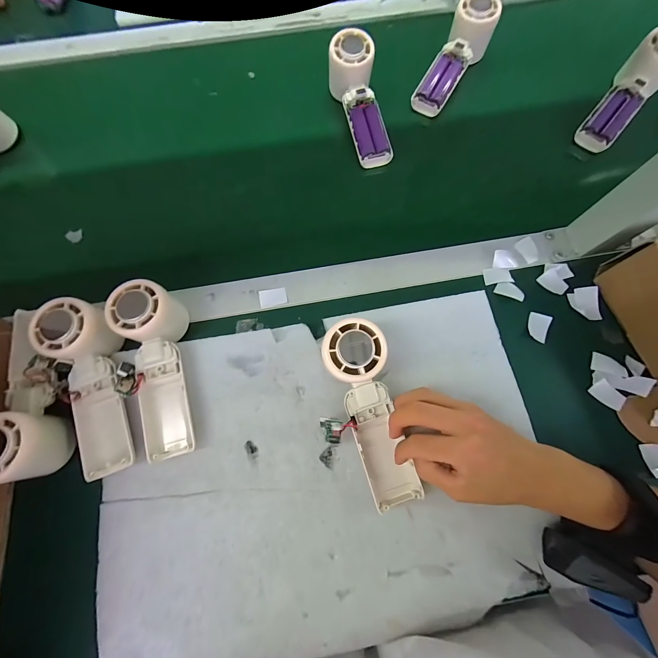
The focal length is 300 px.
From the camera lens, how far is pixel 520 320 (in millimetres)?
321

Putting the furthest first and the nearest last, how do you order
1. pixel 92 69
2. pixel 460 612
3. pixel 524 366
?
pixel 92 69 → pixel 524 366 → pixel 460 612

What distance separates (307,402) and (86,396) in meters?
0.212

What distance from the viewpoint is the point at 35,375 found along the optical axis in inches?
11.16

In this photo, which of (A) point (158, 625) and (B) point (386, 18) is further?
(B) point (386, 18)

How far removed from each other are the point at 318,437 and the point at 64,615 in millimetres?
293

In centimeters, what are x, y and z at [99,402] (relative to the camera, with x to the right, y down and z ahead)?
(-22.0, 7.0, 28.9)

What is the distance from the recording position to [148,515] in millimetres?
268

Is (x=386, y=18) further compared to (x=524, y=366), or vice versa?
(x=386, y=18)

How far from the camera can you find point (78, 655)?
0.920ft

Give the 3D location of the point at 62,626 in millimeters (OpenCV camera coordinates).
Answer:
(-252, 281, 284)

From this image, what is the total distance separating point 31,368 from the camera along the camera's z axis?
28.0cm

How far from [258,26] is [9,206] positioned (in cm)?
45.6

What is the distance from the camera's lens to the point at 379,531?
26.6 centimetres

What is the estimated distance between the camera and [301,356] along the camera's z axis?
31.0 centimetres

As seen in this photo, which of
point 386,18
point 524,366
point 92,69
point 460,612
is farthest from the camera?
point 386,18

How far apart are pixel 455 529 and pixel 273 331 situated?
0.817 feet

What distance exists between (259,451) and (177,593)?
127 millimetres

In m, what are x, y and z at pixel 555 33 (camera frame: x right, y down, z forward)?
(0.340, -0.443, 0.451)

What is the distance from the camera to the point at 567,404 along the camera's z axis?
298 millimetres

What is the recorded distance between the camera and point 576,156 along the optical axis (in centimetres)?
40.3

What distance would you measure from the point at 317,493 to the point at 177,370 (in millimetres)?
176

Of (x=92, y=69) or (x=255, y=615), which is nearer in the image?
(x=255, y=615)
